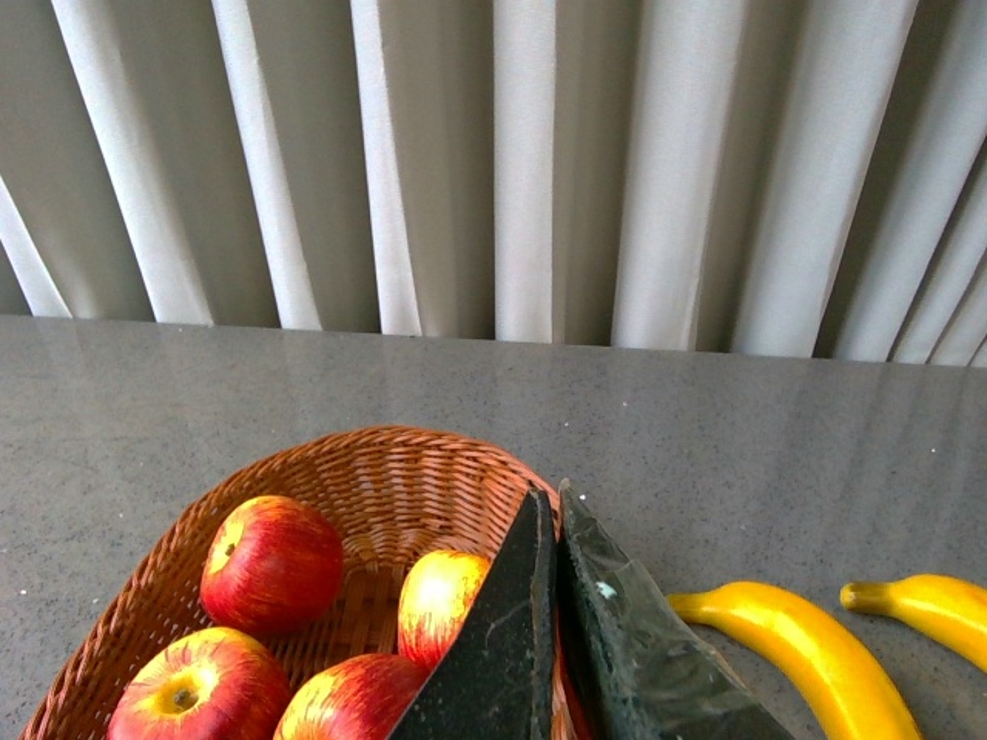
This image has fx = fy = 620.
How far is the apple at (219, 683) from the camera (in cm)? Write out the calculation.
True span: about 6.5 cm
Opposite edges: (130, 683), (287, 683)
Span in pixels = 287 - 130 = 157 px
Depth = focal length * true span / span in pixels = 620 * 6.5 / 157 = 25.7 cm
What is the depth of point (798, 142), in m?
0.55
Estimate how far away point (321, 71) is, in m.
0.58
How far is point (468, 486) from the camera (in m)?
0.40
